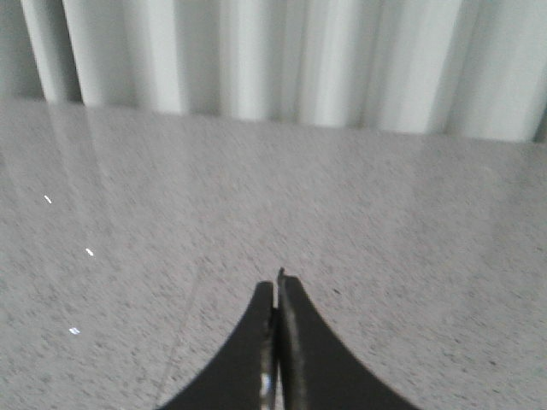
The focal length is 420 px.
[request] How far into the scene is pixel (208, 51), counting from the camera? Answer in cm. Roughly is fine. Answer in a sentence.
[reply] Its depth is about 65 centimetres.
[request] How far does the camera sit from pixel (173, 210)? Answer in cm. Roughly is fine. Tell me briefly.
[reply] Close to 46 centimetres.
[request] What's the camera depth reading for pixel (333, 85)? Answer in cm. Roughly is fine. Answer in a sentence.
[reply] The depth is 65 centimetres.
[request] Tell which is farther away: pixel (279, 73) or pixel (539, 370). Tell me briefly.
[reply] pixel (279, 73)
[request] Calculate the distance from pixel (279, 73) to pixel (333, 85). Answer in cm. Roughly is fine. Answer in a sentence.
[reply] It comes to 9 centimetres.
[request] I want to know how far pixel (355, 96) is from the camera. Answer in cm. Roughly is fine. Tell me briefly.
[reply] 67 centimetres from the camera.
